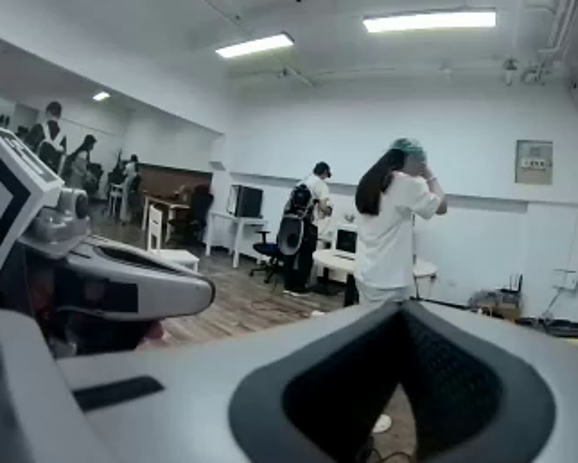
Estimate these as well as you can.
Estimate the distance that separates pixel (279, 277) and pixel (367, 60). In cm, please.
approx. 314.4 cm

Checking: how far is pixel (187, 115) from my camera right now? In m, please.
approx. 4.264 m

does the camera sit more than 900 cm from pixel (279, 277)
no

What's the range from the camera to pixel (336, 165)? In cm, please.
approx. 365.4 cm

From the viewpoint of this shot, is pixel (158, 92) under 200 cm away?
no

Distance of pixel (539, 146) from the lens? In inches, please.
approx. 78.7 in

